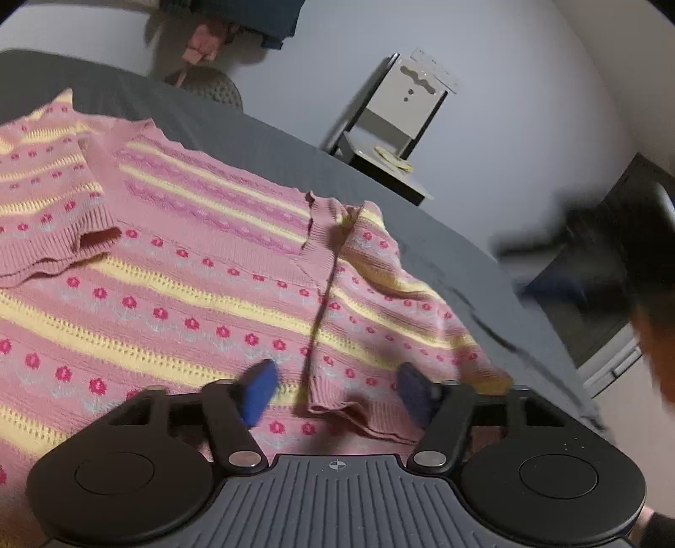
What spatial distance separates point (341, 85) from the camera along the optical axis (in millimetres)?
1309

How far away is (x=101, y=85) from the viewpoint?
24.8cm

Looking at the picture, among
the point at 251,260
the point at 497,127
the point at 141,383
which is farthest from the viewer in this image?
the point at 497,127

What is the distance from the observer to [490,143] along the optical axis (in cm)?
153.8

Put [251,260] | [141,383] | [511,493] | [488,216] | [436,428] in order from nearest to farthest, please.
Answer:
[511,493]
[436,428]
[141,383]
[251,260]
[488,216]

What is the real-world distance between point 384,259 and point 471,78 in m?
1.682

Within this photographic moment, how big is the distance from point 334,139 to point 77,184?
1529mm

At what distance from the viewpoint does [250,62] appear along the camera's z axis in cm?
117.9

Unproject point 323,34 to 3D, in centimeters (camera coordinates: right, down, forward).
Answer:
(-6.1, -122.4, 113.1)

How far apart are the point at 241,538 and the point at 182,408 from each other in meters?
0.052

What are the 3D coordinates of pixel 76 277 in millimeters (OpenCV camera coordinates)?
(-121, -8, 111)

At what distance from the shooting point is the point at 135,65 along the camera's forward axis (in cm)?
84.7

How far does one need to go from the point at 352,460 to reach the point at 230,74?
5.449 ft

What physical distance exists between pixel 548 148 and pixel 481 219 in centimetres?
70.7

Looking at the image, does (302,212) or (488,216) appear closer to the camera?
(302,212)

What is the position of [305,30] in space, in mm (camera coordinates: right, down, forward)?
(-148, -1239, 1109)

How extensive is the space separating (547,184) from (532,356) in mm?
1968

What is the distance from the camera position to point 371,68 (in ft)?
4.147

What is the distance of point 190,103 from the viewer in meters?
0.330

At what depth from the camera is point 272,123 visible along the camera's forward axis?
1399mm

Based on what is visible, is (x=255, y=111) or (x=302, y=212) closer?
(x=302, y=212)

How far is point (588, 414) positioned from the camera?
14.22 inches

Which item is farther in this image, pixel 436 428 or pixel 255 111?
pixel 255 111
